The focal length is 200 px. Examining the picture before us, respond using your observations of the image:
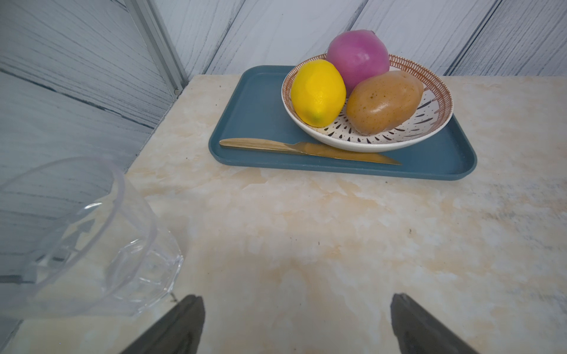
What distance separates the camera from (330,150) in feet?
0.758

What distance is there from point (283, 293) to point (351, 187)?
0.392 ft

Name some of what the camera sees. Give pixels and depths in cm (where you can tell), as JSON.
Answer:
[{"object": "clear glass", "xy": [91, 239]}, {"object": "tabletop", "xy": [306, 245], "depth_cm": 17.9}]

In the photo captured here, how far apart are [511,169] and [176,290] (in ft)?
1.193

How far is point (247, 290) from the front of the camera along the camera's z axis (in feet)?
0.524

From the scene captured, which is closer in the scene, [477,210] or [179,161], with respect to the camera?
[477,210]

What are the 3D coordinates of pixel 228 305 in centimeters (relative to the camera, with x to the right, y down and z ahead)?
(-4.7, 8.5, 15.3)

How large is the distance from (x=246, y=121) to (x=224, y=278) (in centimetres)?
19.8

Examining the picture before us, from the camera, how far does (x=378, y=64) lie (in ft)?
0.709

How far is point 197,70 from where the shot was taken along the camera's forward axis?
37.3cm

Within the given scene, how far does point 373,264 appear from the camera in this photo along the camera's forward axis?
0.170 metres

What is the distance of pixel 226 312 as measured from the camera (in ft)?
0.493

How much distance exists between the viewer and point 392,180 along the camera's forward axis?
0.216 m

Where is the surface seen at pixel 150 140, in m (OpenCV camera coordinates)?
(-0.188, -0.059, 0.266)

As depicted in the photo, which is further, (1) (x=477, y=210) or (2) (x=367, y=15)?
(2) (x=367, y=15)

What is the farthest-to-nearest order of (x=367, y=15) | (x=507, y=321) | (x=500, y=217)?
1. (x=367, y=15)
2. (x=500, y=217)
3. (x=507, y=321)

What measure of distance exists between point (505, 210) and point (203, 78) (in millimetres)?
464

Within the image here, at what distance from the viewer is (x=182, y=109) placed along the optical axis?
1.019ft
